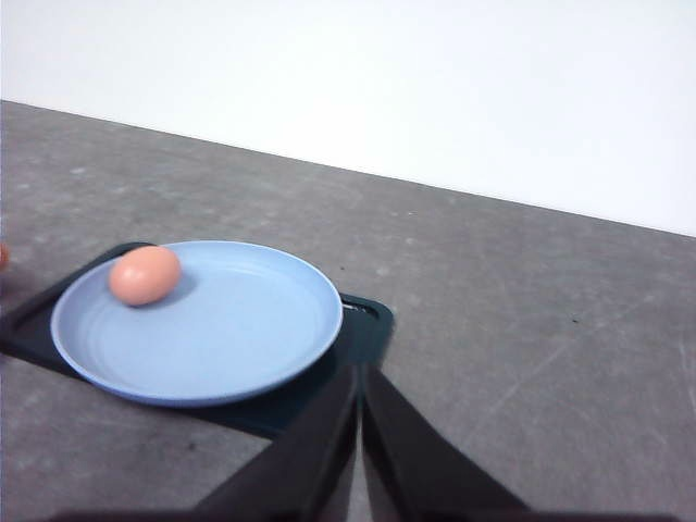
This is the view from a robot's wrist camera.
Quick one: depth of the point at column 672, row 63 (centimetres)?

60.6 cm

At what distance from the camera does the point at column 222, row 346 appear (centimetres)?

35.9 cm

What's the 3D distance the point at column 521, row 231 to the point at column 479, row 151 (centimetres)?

14.3 cm

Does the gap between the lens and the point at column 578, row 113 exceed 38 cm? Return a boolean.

true

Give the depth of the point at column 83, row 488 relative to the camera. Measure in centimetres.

26.2 cm

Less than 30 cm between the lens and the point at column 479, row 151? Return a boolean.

false

